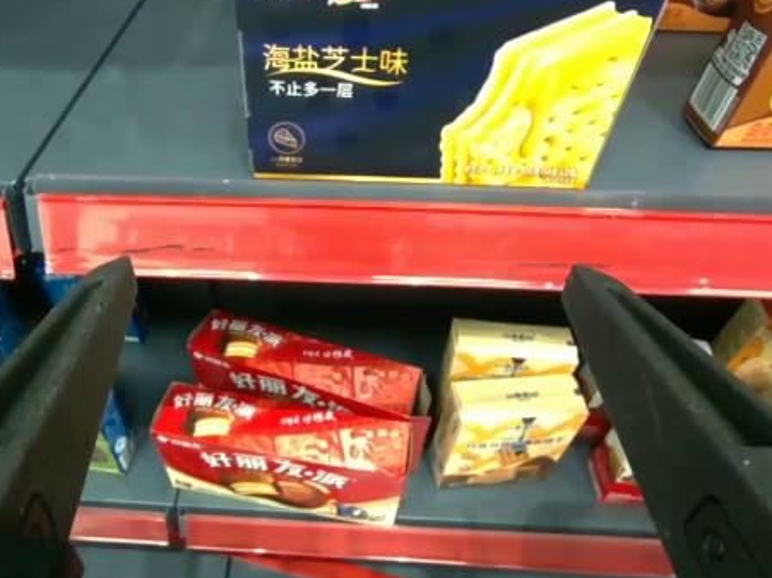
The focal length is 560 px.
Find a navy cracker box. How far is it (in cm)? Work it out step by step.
Location: (421, 84)
Edge pixels: (245, 88), (627, 88)
Apparent span = 627 − 245 = 382 px
Real span ≈ 15.9 cm
Distance from the camera = focal length × real span / apparent span = 560 × 15.9 / 382 = 23.3 cm
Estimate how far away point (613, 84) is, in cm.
22.8
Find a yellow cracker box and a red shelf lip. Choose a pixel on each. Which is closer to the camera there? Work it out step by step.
Yellow cracker box: pixel (512, 418), depth ≈ 50.4 cm
Red shelf lip: pixel (257, 238), depth ≈ 27.6 cm
Compare the depths: 27.6 < 50.4
Answer: red shelf lip
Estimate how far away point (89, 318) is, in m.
0.097
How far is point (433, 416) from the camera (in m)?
0.616
